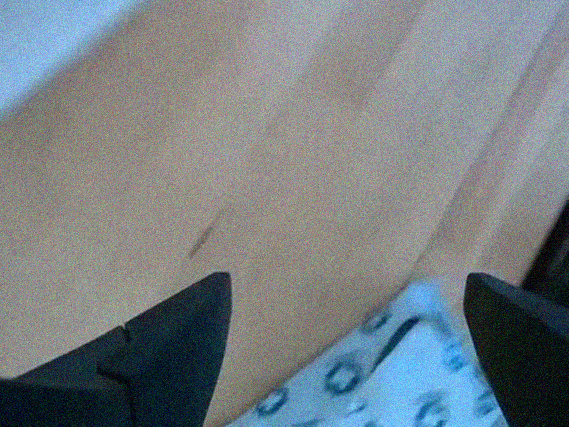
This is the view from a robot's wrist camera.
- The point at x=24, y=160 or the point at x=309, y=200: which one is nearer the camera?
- The point at x=24, y=160 is closer to the camera.
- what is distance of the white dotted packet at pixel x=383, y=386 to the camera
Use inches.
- 9.4 inches from the camera.
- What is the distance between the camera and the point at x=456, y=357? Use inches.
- Depth: 10.1 inches.
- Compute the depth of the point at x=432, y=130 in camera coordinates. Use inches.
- The point at x=432, y=130 sits about 11.5 inches away.
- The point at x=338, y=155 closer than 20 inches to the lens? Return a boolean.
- true
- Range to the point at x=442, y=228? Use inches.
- It's 11.9 inches away.
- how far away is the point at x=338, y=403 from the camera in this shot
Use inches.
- It's about 9.6 inches away.
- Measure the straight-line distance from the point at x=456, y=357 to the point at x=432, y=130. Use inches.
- Roughly 5.8 inches.
